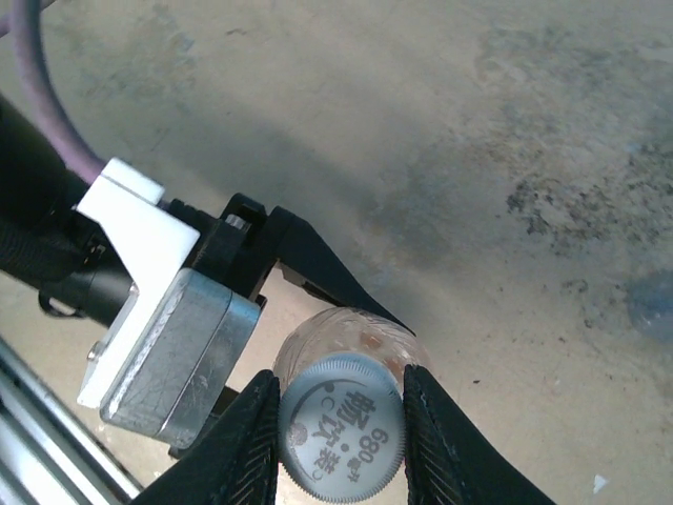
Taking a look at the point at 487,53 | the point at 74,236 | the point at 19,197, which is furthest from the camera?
the point at 487,53

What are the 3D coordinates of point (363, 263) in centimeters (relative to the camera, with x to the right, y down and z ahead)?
(2.3, 1.2, 36.3)

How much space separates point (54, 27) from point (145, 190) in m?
0.48

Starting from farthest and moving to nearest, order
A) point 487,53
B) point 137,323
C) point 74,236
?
point 487,53 → point 74,236 → point 137,323

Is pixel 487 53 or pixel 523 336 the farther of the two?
pixel 487 53

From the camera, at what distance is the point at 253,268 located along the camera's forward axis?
162mm

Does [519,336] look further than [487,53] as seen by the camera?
No

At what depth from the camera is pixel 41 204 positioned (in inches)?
5.78

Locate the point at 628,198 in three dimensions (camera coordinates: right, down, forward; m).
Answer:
(0.258, -0.046, 0.360)

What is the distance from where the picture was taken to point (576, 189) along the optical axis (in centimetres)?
36.5

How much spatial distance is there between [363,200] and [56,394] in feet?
1.05

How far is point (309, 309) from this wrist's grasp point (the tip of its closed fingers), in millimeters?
263

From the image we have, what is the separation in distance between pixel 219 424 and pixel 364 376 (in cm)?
3.0

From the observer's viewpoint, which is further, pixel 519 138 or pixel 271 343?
pixel 519 138

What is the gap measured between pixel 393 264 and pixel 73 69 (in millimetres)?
396

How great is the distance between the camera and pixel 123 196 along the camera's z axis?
107 millimetres

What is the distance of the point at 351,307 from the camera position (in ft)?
0.61

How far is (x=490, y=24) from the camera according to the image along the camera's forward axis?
0.41m

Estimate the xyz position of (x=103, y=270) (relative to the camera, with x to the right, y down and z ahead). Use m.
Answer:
(-0.094, 0.008, 0.165)

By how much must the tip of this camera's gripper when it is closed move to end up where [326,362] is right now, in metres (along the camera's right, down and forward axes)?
(-0.004, -0.009, -0.010)

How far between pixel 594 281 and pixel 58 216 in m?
0.38

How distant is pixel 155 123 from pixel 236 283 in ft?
1.06

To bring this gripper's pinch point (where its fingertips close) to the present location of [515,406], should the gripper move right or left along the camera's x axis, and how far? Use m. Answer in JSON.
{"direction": "right", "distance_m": 0.142}

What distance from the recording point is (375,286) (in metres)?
0.36

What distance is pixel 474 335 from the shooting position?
0.34m

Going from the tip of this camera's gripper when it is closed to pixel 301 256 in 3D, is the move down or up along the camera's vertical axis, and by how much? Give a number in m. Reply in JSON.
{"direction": "up", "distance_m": 0.030}

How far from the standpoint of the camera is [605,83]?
1.272ft
